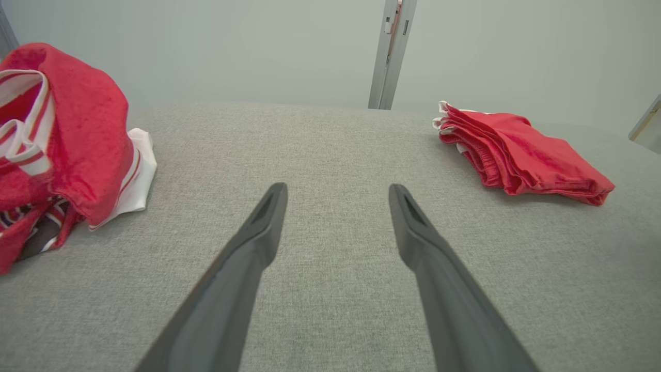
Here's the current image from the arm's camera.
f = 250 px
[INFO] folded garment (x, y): [521, 154]
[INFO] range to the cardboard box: no cardboard box in view
